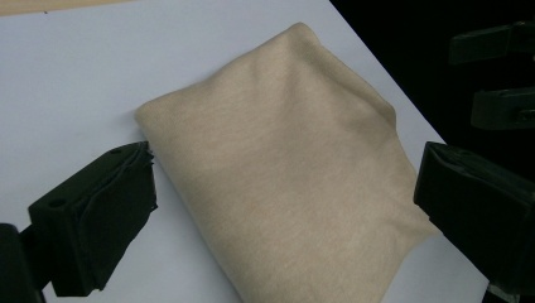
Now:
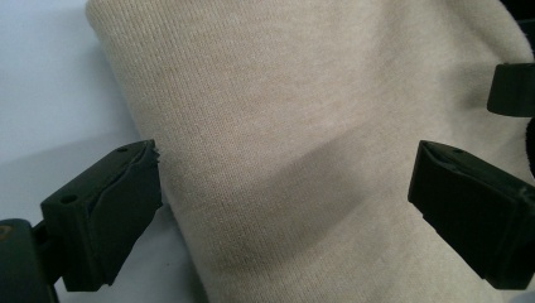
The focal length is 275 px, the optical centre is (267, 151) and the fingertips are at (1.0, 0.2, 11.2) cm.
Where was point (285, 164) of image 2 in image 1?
[233, 170]
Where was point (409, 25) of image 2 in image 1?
[300, 88]
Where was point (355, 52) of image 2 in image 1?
[269, 109]
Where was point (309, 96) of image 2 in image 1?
[243, 136]
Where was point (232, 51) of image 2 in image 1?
[202, 123]
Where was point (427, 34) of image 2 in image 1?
[311, 91]
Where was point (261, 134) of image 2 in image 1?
[219, 158]
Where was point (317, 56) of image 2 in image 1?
[246, 116]
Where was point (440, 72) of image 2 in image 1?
[323, 109]
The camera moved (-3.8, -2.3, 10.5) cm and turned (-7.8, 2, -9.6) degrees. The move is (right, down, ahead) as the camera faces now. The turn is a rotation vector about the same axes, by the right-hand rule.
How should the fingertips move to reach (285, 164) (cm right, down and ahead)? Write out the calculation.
Match in image 1: (233, 170)
Lens distortion: small
Corrected for the turn = (233, 170) rotated by (7.8, -2, 9.6) degrees = (224, 126)
Parallax in x = 224 − 285 = -61 px
Pixels from centre = 224 − 267 = -43 px
Depth = (focal length × move right − pixels from centre × move ahead) ÷ parallax = (275 × (-3.8) − (-43) × 10.5) ÷ (-61) = (-1045 − (-451.5)) ÷ (-61) = -593.5 ÷ (-61) = 9.7 cm
Right of the camera = (x − centre x) × depth ÷ focal length = (285 − 267) × 9.7 ÷ 275 = 0.6 cm
Down from the camera = (y − centre y) × depth ÷ focal length = (164 − 151) × 9.7 ÷ 275 = 0.5 cm
From the fingertips = (right, down, depth) − fingertips = (0.6, 0.5, 9.7) − (1.0, 0.2, 11.2) = (-0.4, 0.3, -1.5) cm
Would closing now pinch that exact spot? yes
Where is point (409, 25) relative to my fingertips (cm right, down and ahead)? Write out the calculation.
Match in image 1: (300, 88)
Lens distortion: small
Corrected for the turn = (300, 88) rotated by (7.8, -2, 9.6) degrees = (305, 54)
Parallax in x = 305 − 409 = -104 px
Pixels from centre = 305 − 267 = 38 px
Depth = (focal length × move right − pixels from centre × move ahead) ÷ parallax = (275 × (-3.8) − 38 × 10.5) ÷ (-104) = (-1045 − 399) ÷ (-104) = -1444 ÷ (-104) = 13.9 cm
Right of the camera = (x − centre x) × depth ÷ focal length = (409 − 267) × 13.9 ÷ 275 = 7.2 cm
Down from the camera = (y − centre y) × depth ÷ focal length = (25 − 151) × 13.9 ÷ 275 = -6.4 cm
From the fingertips = (right, down, depth) − fingertips = (7.2, -6.4, 13.9) − (1.0, 0.2, 11.2) = (6.2, -6.6, 2.7) cm
Would closing now pinch that exact spot? no
